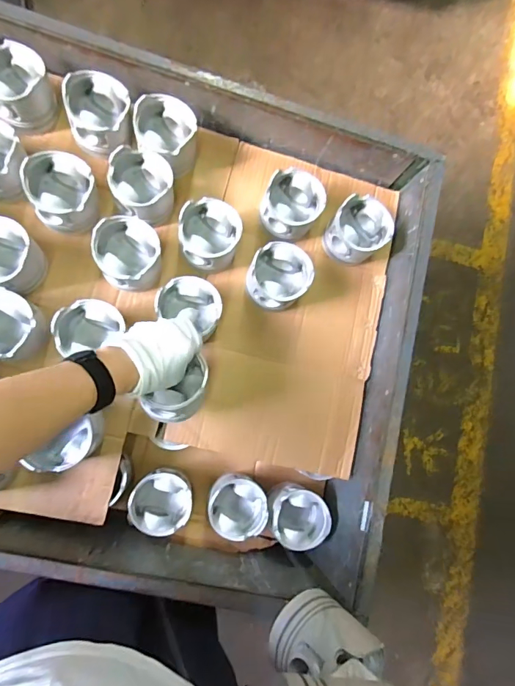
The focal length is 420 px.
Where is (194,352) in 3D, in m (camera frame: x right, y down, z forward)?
(-0.078, 0.011, 0.515)

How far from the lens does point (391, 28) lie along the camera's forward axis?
145.6 cm

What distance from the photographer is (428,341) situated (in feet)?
4.521

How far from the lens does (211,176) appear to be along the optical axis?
0.714 metres

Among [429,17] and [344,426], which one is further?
[429,17]

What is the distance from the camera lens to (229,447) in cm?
66.6

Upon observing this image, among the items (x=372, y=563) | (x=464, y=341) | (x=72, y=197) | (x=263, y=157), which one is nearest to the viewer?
(x=372, y=563)

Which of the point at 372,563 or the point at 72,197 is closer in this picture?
the point at 372,563

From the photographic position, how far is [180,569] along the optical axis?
58.2cm

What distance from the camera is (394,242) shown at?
74.7 centimetres

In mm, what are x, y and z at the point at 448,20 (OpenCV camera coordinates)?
(674, -1140, 1485)

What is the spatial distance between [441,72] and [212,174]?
122.0cm

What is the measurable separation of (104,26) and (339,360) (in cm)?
126.3

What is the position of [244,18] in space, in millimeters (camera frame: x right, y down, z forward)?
(-42, -1058, 1372)

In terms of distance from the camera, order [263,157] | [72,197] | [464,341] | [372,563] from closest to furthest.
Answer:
[372,563], [72,197], [263,157], [464,341]

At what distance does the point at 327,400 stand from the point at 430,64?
1.392m

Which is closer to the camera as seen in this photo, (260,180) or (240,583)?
(240,583)

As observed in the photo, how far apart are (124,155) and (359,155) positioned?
0.376m

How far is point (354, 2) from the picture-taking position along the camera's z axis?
4.699ft

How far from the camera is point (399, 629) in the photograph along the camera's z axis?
1.315 metres

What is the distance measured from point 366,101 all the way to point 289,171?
3.163 ft

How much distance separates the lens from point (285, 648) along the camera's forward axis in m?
0.428

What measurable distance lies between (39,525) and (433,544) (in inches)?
45.31
